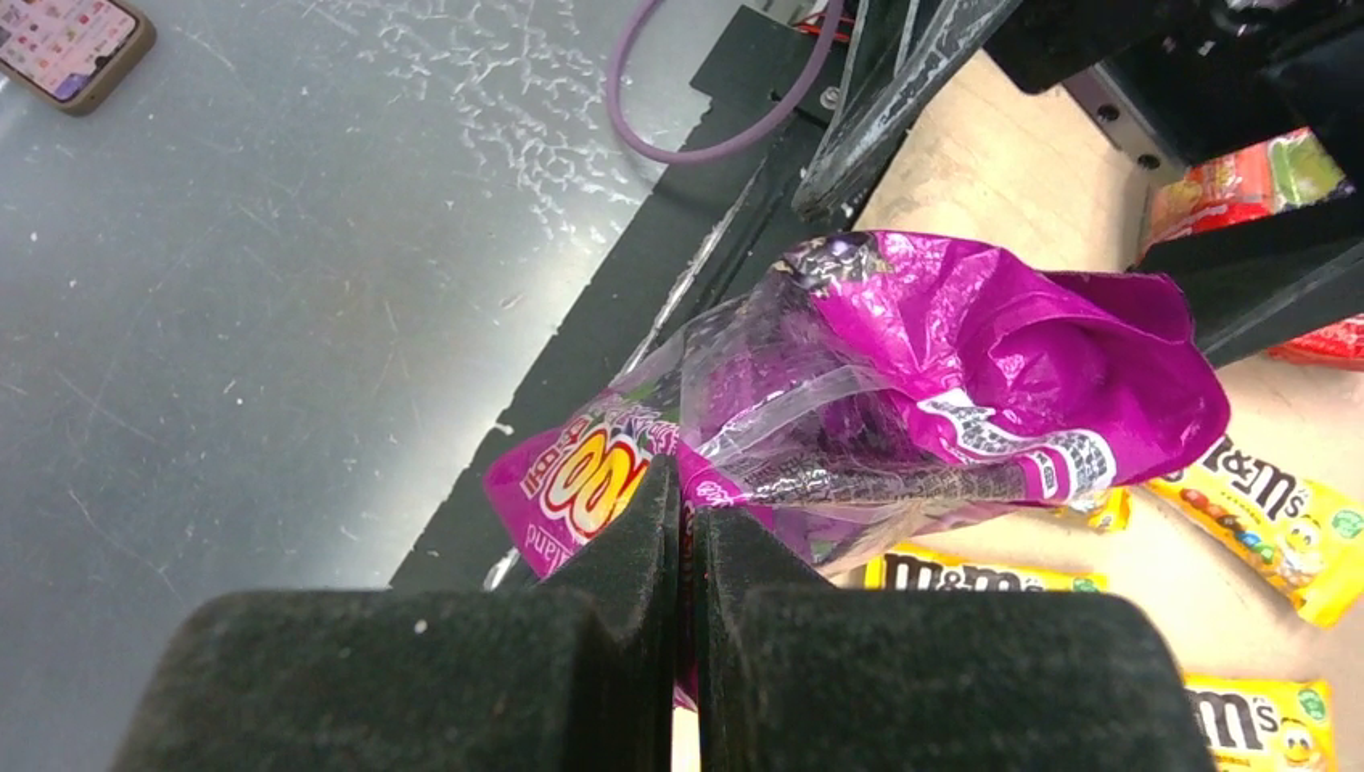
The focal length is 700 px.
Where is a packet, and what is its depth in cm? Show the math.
Pixel: (1290, 523)
Endpoints: (1239, 556), (1303, 479)
Size in pixels = √((1303 − 1239)² + (556 − 479)²) = 100 px
Physical size ≈ 5.2 cm
Depth = focal length × physical size ÷ size in pixels = 700 × 5.2 ÷ 100 = 36.4 cm
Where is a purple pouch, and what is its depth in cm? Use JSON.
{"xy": [925, 386], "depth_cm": 14.9}
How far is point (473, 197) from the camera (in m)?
0.421
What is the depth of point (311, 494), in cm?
38.7
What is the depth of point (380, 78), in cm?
44.0
